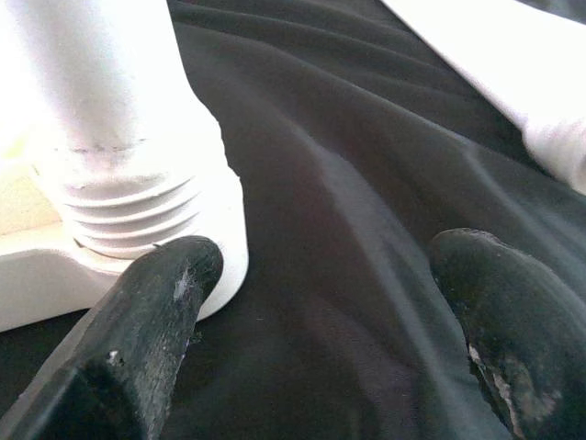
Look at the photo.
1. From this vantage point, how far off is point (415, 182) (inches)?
7.3 in
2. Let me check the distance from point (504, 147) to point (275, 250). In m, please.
0.137 m
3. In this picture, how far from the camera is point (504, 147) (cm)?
19.9 cm
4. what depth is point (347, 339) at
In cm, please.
13.8 cm
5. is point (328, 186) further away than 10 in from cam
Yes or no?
no
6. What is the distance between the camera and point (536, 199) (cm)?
17.4 cm
